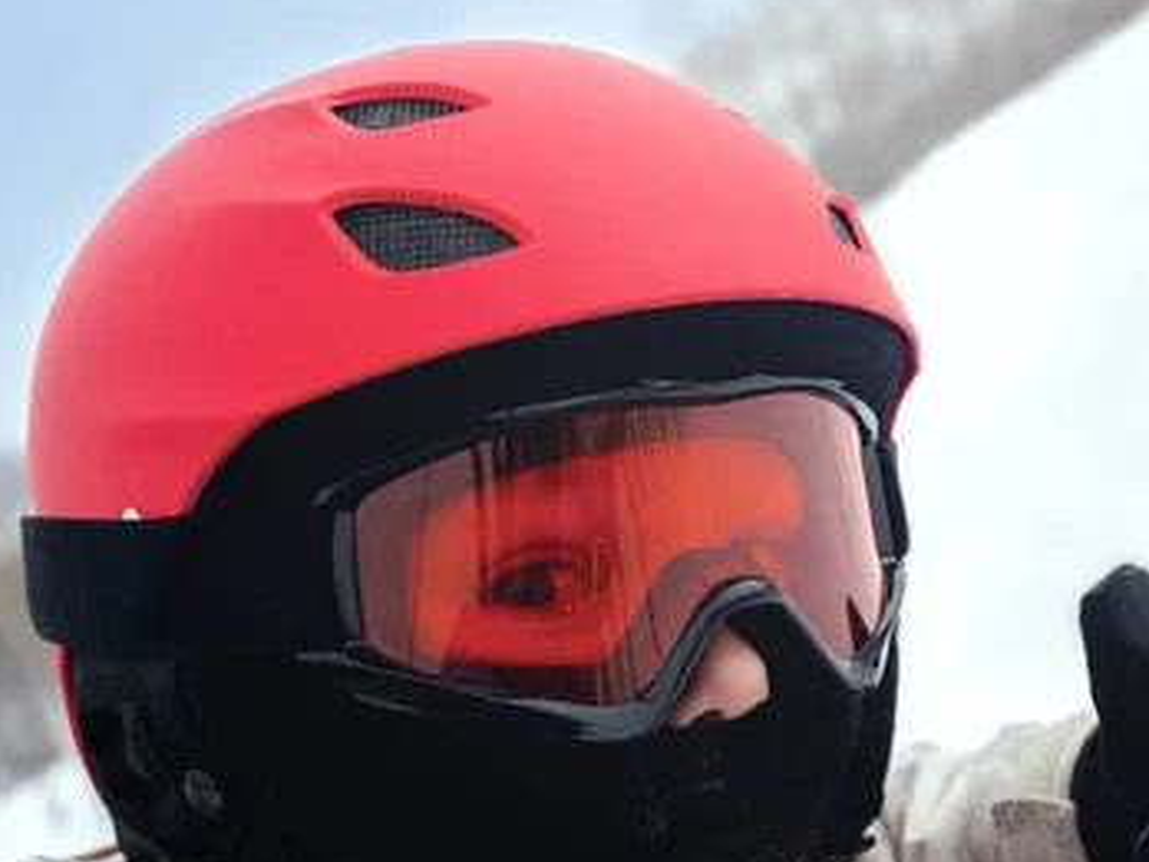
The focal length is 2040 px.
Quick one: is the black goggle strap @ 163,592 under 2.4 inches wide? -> yes
